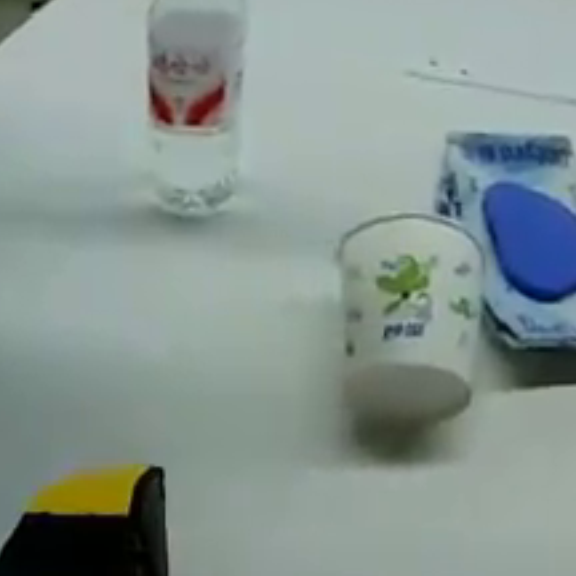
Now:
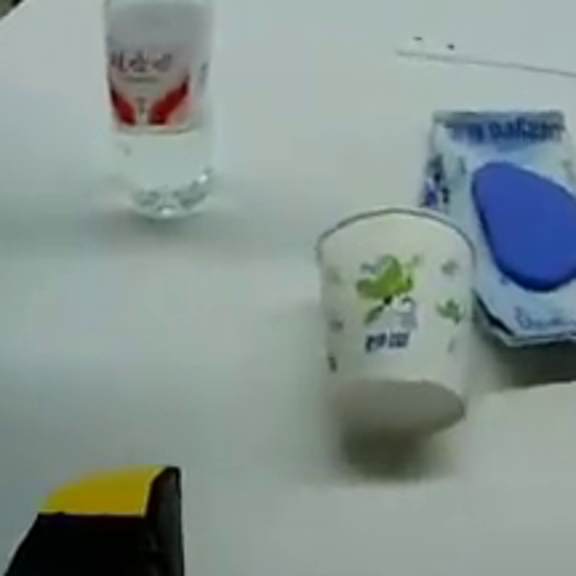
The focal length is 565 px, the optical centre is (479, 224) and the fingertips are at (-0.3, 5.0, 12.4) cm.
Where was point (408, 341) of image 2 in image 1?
[423, 331]
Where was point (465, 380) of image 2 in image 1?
[472, 373]
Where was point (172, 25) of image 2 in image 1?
[210, 33]
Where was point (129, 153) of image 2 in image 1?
[160, 151]
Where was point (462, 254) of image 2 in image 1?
[474, 259]
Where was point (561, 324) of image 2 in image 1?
[563, 330]
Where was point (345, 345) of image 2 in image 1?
[363, 333]
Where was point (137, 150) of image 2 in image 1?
[168, 149]
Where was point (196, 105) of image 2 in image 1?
[229, 109]
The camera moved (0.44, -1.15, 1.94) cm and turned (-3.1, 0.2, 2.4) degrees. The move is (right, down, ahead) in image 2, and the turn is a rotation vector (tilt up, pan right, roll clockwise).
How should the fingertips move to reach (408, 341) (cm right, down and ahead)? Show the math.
Match in image 1: (423, 331)
Lens distortion: small
Corrected for the turn = (423, 331) rotated by (3.1, -0.2, -2.4) degrees = (425, 302)
Shift in y = 302 - 341 = -39 px
Pixels from centre = 302 - 224 = 78 px
Depth = (focal length * move down - pixels from centre * move ahead) / shift = (565 * (-1.15) - 78 * 1.94) / (-39) = (-649.75 - 151.32) / (-39) = -801.07 / (-39) = 20.5 cm
Right of the camera = (x - centre x) * depth / focal length = (408 - 479) * 20.5 / 565 = -2.6 cm
Down from the camera = (y - centre y) * depth / focal length = (341 - 224) * 20.5 / 565 = 4.2 cm
Offset = (right, down, depth) - fingertips = (-2.6, 4.2, 20.5) - (-0.3, 5.0, 12.4) = (-2.3, -0.8, 8.1) cm
Between the fingers? no
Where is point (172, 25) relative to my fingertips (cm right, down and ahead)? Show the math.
Match in image 1: (210, 33)
Lens distortion: too large to triangulate
Depth by eye ~ 22.1 cm
Right of the camera ~ -14.2 cm
Down from the camera ~ -9.2 cm
Offset = (right, down, depth) - fingertips = (-14.2, -9.2, 22.1) - (-0.3, 5.0, 12.4) = (-13.9, -14.2, 9.7) cm
Between the fingers? no
